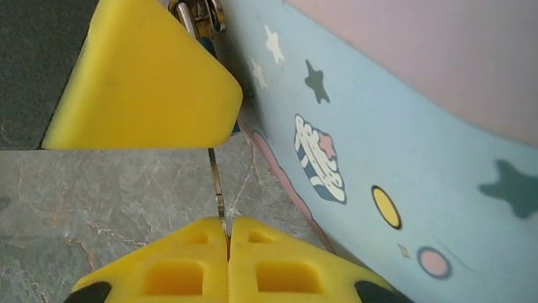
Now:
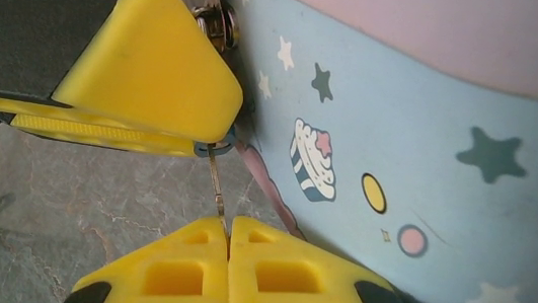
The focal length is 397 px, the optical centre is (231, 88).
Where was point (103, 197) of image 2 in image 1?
[89, 205]
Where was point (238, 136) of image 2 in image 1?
moved
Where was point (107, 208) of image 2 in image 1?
[93, 218]
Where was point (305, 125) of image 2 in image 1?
moved
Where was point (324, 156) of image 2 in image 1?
moved
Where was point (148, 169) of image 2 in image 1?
[133, 175]
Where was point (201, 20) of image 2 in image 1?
moved
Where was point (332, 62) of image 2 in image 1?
moved
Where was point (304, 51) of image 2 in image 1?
moved
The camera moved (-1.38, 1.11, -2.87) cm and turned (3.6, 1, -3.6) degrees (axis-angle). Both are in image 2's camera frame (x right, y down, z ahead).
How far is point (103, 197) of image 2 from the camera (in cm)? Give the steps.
Same point in image 1: (89, 205)
Lens distortion: small
With the camera's turn undone = (89, 205) rotated by (-3.6, -1, 3.6) degrees = (70, 224)
Shift in x = 70 - 103 = -33 px
Pixels from centre = 70 - 231 = -161 px
Depth = (focal length * move right - pixels from centre * move ahead) / shift = (397 * (-1.38) - (-161) * (-2.87)) / (-33) = (-547.86 - 462.07) / (-33) = -1009.93 / (-33) = 30.6 cm
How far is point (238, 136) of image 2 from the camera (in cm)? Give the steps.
Same point in image 1: it moved, so can't triangulate
Depth by eye ≈ 11.6 cm
